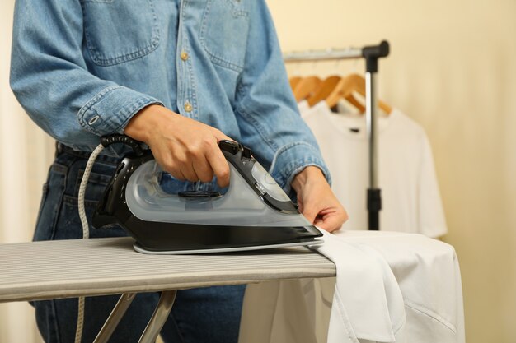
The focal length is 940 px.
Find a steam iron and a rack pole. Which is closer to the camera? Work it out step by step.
Steam iron: at (203, 211), depth: about 124.3 cm
Rack pole: at (372, 129), depth: about 206.2 cm
Depths: 124.3 < 206.2
Closer: steam iron
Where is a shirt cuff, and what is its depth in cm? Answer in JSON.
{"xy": [112, 109], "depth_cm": 124.5}
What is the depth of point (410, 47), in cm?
227.2
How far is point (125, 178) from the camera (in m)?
1.26
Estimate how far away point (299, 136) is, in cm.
147.1
